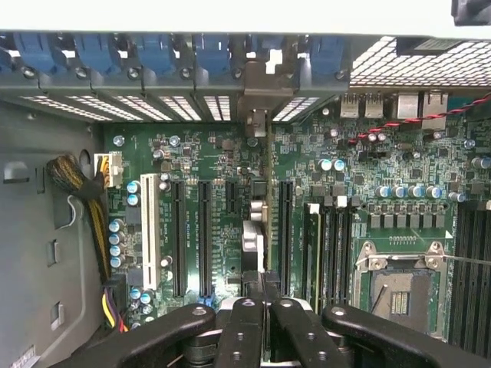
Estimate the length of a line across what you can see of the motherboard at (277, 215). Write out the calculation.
True span ~ 27.7 cm
Opposite edges: (108, 209), (457, 223)
Span in pixels = sqrt((457 - 108)**2 + (223 - 209)**2) = 349 px
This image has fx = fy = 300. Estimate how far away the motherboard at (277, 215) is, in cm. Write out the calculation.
Distance = focal length * true span / span in pixels = 300 * 27.7 / 349 = 23.8 cm
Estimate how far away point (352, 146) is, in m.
0.231
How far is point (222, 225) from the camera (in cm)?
23.6
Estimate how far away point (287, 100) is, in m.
0.147
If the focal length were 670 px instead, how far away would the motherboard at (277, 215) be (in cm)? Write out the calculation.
Distance = focal length * true span / span in pixels = 670 * 27.7 / 349 = 53.2 cm
